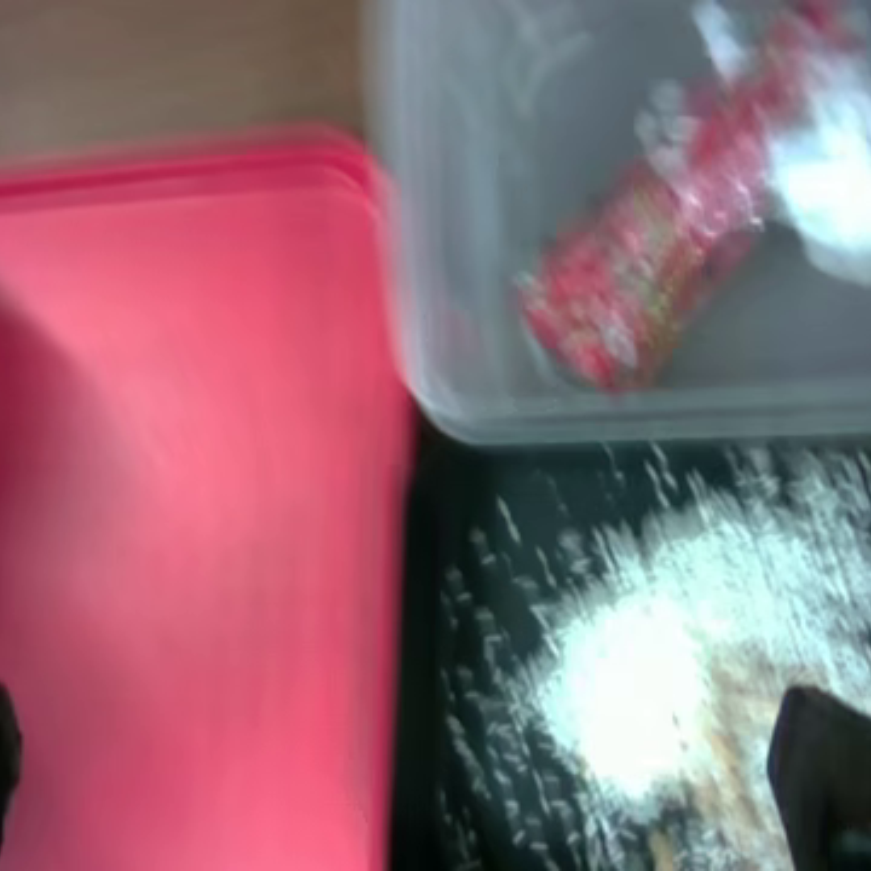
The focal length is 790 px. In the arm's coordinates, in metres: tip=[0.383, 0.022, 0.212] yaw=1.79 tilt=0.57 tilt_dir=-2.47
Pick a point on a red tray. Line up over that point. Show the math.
Red tray: at (129, 448)
Going straight down, the gripper lands at: (549, 566)
Offset right in the picture: about -0.191 m
Offset up in the picture: about 0.048 m
Picture right, in the arm's axes = (cos(yaw), sin(yaw)) = (cos(1.79), sin(1.79)) = (-0.217, 0.976)
Picture up, in the arm's axes = (-sin(yaw), cos(yaw)) = (-0.976, -0.217)
Move = offset right * picture right + offset up * picture up = -0.191 * (-0.217, 0.976) + 0.048 * (-0.976, -0.217) = (-0.005, -0.197) m
Target = tip + move = (0.383, 0.022) + (-0.005, -0.197) = (0.378, -0.175) m
Distance to move = sqrt((-0.005)^2 + (-0.197)^2) = 0.197 m
Lined up to begin with (within 0.02 m)? 0.197 >= 0.02, so no
